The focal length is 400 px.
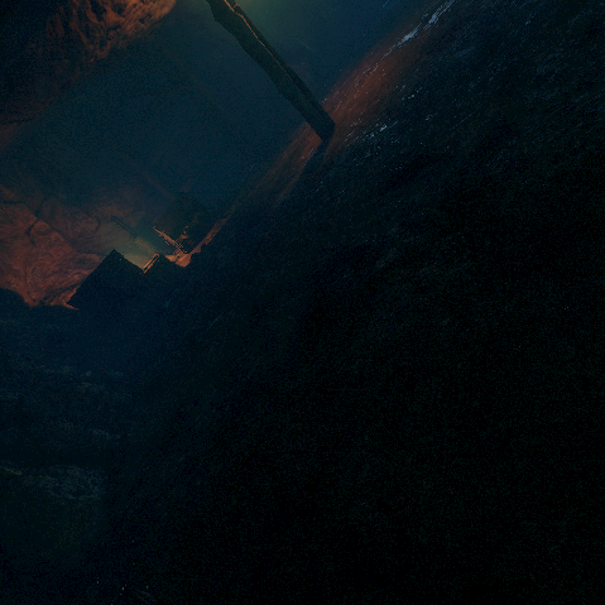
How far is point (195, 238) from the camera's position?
13.3 meters

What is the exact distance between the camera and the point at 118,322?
39.8 feet

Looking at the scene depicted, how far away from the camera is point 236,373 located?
208 inches

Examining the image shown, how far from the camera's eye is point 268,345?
4776 mm

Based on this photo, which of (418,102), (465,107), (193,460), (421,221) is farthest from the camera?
(418,102)

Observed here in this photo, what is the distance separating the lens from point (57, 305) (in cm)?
1291

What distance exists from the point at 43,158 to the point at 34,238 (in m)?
2.49

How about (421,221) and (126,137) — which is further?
(126,137)

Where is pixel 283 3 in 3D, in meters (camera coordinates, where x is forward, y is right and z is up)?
(15.04, -0.59, 10.53)

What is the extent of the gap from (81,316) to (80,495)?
868 centimetres

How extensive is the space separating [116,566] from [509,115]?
6.36m

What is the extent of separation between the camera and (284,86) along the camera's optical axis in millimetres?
8987

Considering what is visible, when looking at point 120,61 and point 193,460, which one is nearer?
point 193,460

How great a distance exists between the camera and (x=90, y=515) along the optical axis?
16.3 feet

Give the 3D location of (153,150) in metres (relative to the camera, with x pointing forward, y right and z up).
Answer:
(16.08, -5.50, 5.62)

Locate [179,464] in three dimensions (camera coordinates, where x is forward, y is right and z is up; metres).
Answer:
(4.78, -1.42, -1.91)

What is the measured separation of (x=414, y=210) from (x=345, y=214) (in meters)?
1.54

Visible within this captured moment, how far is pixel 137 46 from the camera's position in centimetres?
1141

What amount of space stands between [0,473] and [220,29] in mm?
14107

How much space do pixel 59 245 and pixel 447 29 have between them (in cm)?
1291

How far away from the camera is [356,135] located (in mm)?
7692

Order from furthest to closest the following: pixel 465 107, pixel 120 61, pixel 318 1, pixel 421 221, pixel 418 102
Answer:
pixel 318 1
pixel 120 61
pixel 418 102
pixel 465 107
pixel 421 221

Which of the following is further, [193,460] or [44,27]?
[44,27]
